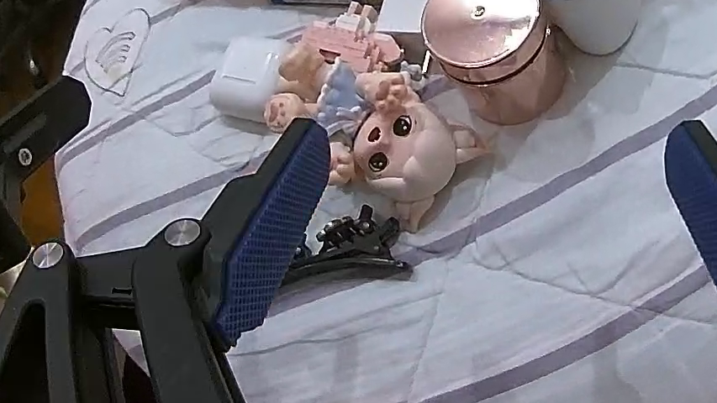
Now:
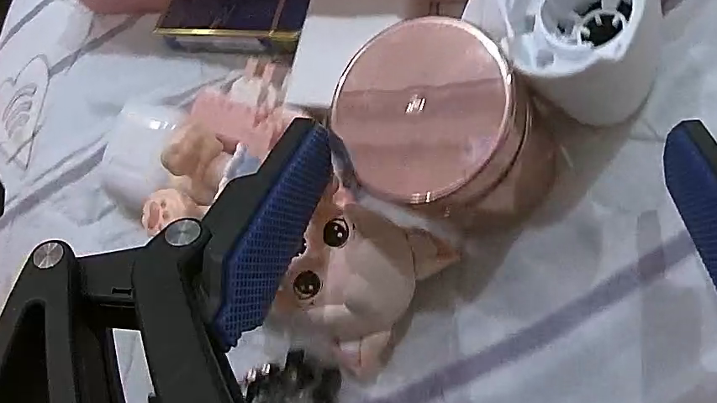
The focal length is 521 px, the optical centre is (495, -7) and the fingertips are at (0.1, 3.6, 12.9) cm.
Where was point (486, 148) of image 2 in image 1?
[522, 37]
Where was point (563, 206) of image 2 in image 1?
[568, 106]
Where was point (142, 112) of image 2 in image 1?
[252, 43]
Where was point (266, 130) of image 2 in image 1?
[363, 45]
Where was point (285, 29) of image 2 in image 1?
out of view
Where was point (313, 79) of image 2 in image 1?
[397, 17]
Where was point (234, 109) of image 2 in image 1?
[338, 32]
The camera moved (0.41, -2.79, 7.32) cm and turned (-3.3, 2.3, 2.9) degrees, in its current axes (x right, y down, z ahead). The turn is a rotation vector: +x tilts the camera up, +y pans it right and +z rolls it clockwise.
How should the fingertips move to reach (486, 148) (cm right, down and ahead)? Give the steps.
Match in image 1: (522, 37)
Lens distortion: small
Without the rotation = (522, 37) rotated by (3.3, -2.3, -2.9) degrees = (502, 6)
Shift in y = 6 - 148 = -142 px
Pixels from centre = 6 - (-7) = 13 px
Depth = (focal length · move down - pixels from centre · move ahead) / shift = (521 · (-2.79) - 13 · 7.32) / (-142) = (-1453.59 - 95.16) / (-142) = -1548.75 / (-142) = 10.9 cm
Right of the camera = (x - centre x) · depth / focal length = (486 - 495) · 10.9 / 521 = -0.2 cm
Down from the camera = (y - centre y) · depth / focal length = (148 - (-7)) · 10.9 / 521 = 3.2 cm
From the fingertips = (right, down, depth) - fingertips = (-0.2, 3.2, 10.9) - (0.1, 3.6, 12.9) = (-0.3, -0.4, -2.0) cm
Is that point where the fingertips would close? yes
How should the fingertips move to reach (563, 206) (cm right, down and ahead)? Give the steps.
Match in image 1: (568, 106)
Lens distortion: too large to triangulate
Depth by eye ≈ 13.7 cm
Right of the camera ≈ 1.9 cm
Down from the camera ≈ 6.0 cm
From the fingertips = (right, down, depth) - fingertips = (1.9, 6.0, 13.7) - (0.1, 3.6, 12.9) = (1.8, 2.4, 0.8) cm
Is that point where the fingertips would close? no
